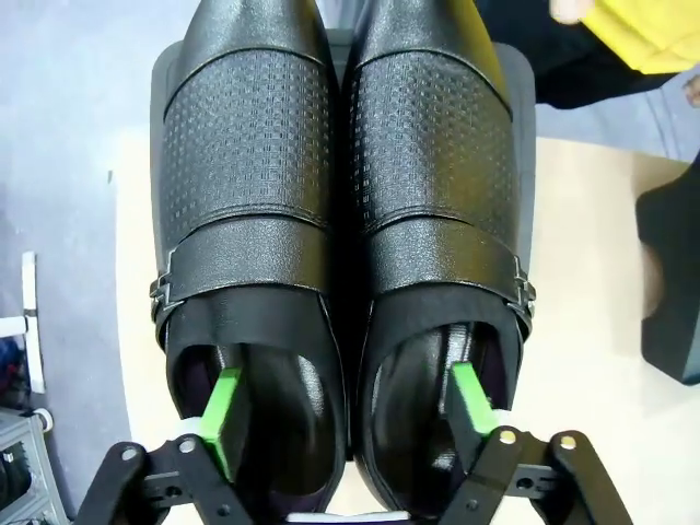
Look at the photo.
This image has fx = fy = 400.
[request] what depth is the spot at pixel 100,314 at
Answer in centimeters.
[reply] 115.1
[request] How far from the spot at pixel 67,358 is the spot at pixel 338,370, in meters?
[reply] 1.444
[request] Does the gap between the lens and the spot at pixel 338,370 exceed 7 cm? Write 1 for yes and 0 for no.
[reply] 1
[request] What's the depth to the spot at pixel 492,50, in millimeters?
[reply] 150
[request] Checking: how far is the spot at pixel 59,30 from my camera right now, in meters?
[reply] 1.126
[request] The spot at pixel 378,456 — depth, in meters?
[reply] 0.136
